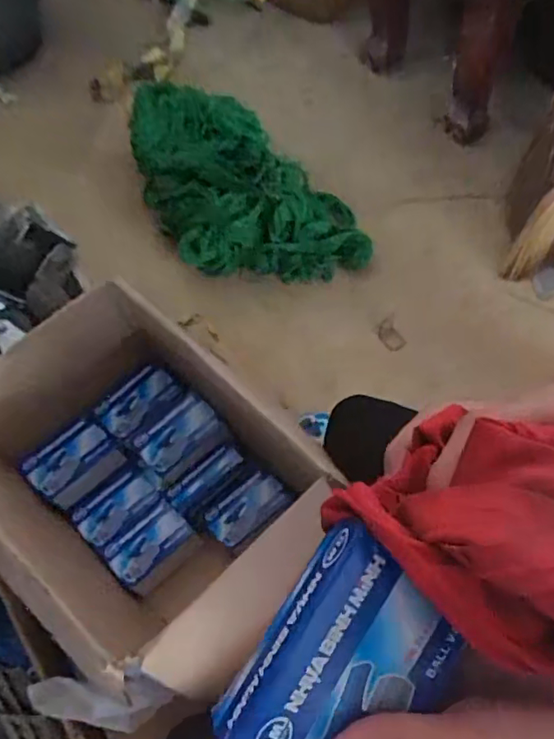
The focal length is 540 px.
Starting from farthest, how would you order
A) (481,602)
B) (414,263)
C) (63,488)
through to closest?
(414,263), (63,488), (481,602)

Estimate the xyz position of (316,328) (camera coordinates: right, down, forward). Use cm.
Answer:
(10.0, -7.2, 127.1)

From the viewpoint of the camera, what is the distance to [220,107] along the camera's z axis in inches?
58.24

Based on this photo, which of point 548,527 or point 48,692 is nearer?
point 548,527

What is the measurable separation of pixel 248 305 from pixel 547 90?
3.171 feet

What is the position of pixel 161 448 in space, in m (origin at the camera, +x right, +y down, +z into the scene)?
(-0.130, 0.102, 0.667)

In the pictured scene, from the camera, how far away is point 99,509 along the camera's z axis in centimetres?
68.8

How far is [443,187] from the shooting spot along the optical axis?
1490mm

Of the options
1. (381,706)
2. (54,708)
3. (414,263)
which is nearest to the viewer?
(381,706)

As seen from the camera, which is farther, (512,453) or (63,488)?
(63,488)

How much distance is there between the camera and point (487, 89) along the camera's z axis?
1467mm

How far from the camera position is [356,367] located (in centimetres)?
122.8

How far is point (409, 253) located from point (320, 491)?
1.046 meters

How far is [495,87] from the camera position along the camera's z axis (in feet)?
4.835

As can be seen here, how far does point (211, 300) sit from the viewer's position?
1.321 m

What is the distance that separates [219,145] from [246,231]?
27.9 cm

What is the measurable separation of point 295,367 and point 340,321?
0.515 ft

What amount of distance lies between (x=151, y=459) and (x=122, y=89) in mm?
1462

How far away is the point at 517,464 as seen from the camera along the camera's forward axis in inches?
6.94

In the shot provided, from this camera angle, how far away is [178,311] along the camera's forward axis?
1276mm

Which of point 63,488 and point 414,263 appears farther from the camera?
point 414,263

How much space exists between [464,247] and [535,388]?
0.426 meters

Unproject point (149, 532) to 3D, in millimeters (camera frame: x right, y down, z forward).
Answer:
(-150, 202, 660)
